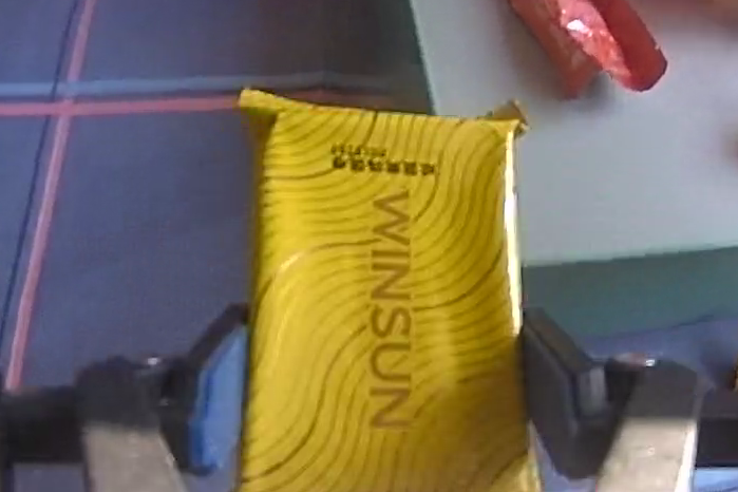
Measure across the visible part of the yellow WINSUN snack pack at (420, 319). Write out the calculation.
Physical size ≈ 5.0 cm
Endpoints: (253, 311), (520, 324)
Apparent size = sqrt((520 - 253)^2 + (324 - 311)^2) = 267 px
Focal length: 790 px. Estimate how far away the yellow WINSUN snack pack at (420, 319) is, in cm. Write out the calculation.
Distance = focal length * physical size / apparent size = 790 * 5.0 / 267 = 14.8 cm
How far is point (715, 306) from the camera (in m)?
0.255
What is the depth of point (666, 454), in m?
0.077
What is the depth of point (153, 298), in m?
0.254
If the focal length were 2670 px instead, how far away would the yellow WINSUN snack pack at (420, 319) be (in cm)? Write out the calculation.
Distance = focal length * physical size / apparent size = 2670 * 5.0 / 267 = 50.0 cm
